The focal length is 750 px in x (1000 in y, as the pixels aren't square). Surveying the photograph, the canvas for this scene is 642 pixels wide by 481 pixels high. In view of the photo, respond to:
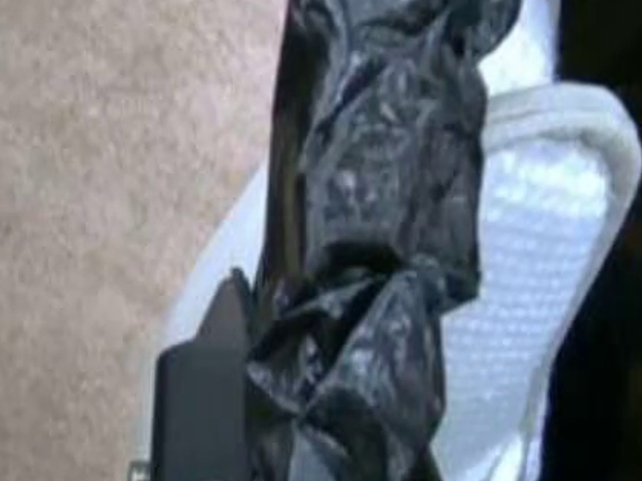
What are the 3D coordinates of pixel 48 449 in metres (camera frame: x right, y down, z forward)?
(-0.175, 0.100, 0.453)

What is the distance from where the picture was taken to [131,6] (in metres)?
0.671

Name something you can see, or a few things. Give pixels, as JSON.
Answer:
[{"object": "black liner", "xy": [363, 239]}]

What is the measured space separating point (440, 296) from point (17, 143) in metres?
0.504

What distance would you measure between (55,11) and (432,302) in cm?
58.8

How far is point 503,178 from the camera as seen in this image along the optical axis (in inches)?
5.47

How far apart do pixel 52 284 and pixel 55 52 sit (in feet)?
0.560

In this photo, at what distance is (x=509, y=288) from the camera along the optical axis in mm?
150

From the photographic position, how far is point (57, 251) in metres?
0.519

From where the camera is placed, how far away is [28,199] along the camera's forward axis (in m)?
0.525

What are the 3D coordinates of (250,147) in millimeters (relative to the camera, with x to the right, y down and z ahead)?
(-66, -61, 674)

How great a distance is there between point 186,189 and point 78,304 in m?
0.134

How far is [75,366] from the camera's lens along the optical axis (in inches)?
19.25

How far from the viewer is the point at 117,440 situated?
481mm

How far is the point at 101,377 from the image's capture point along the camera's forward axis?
0.497 metres
